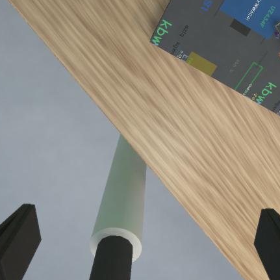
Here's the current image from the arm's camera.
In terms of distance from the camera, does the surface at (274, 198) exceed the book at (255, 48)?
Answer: yes
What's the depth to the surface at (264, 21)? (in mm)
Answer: approx. 302 mm
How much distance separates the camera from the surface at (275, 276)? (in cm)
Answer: approx. 9.1 cm
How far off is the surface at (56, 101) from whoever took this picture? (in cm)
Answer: approx. 114.7 cm
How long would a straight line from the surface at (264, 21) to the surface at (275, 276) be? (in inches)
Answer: approx. 11.5 in
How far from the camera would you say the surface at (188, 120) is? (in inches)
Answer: approx. 15.1 in
